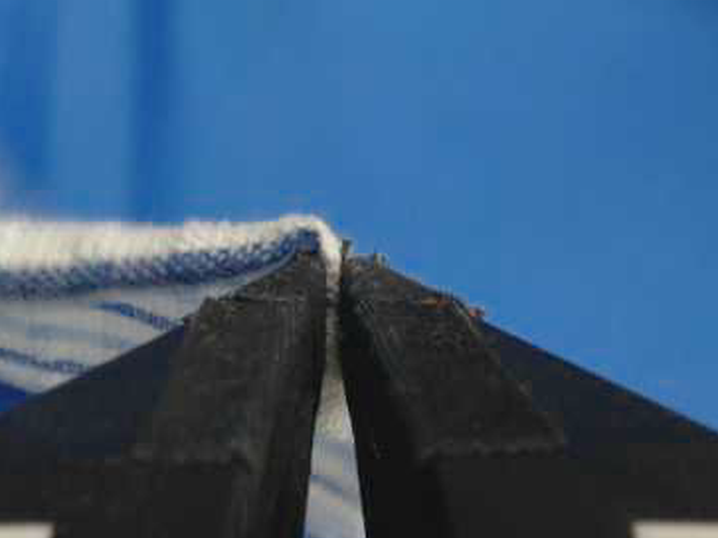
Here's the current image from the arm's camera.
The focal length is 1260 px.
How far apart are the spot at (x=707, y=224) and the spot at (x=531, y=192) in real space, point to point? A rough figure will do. 5 centimetres
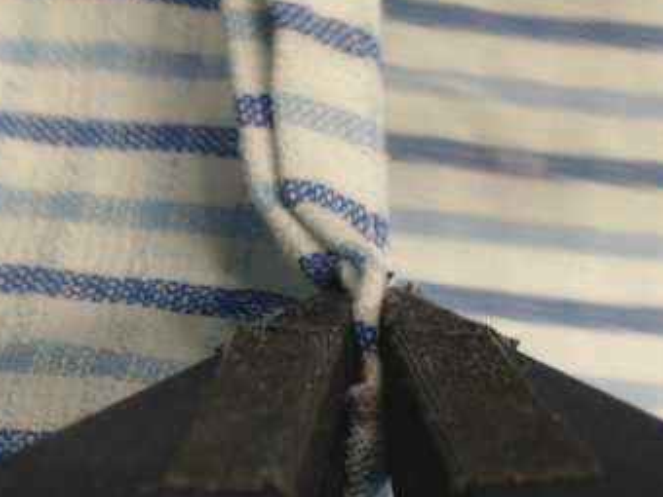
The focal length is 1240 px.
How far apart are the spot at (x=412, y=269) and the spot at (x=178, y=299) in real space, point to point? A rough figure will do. 4 centimetres
